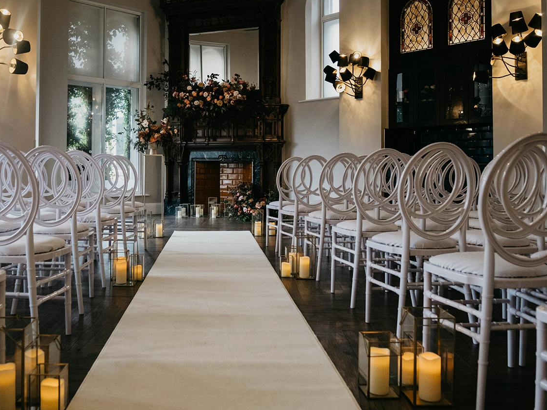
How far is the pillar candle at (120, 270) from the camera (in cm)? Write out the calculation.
Edge pixels: (120, 256), (120, 284)
Physical span ≈ 20.8 cm
Span in pixels = 284 - 256 = 28 px
Focal length ≈ 520 px
Depth = focal length × physical span / span in pixels = 520 × 20.8 / 28 = 386.3 cm
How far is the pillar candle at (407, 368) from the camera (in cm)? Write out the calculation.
Edge pixels: (408, 351), (407, 385)
Physical span ≈ 12.6 cm
Span in pixels = √((408 - 407)² + (385 - 351)²) = 34 px
Depth = focal length × physical span / span in pixels = 520 × 12.6 / 34 = 192.7 cm
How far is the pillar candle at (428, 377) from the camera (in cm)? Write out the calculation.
Edge pixels: (429, 351), (429, 402)
Physical span ≈ 18.4 cm
Span in pixels = 402 - 351 = 51 px
Depth = focal length × physical span / span in pixels = 520 × 18.4 / 51 = 187.6 cm
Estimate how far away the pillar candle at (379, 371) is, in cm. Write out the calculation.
Edge pixels: (379, 347), (379, 396)
Physical span ≈ 18.4 cm
Span in pixels = 396 - 347 = 49 px
Depth = focal length × physical span / span in pixels = 520 × 18.4 / 49 = 195.3 cm
